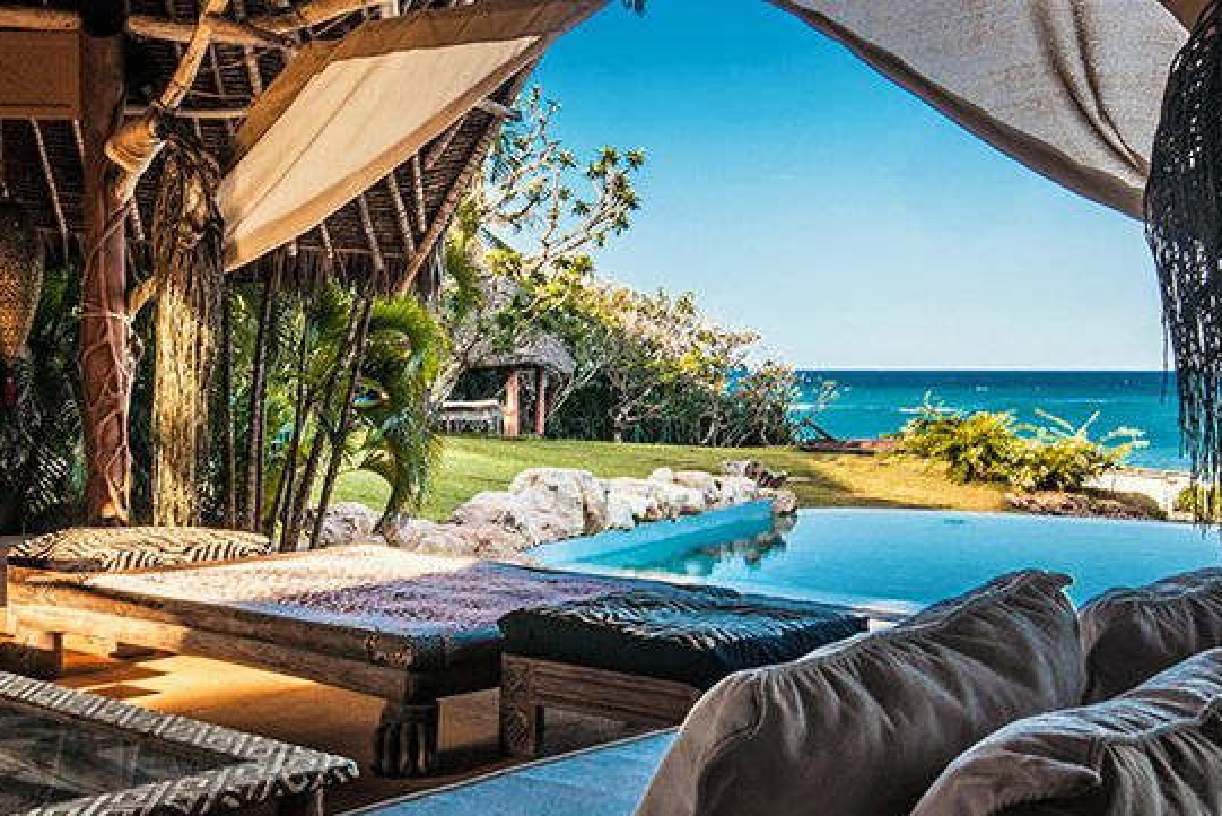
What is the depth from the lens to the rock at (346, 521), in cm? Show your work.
Opposite edges: (317, 542), (382, 542)
Actual size parallel to the image plane ≈ 42.3 cm
Size in the image = 382 - 317 = 65 px
Focal length ≈ 1400 px
Distance from the camera = focal length · actual size / size in the image = 1400 · 42.3 / 65 = 911.1 cm
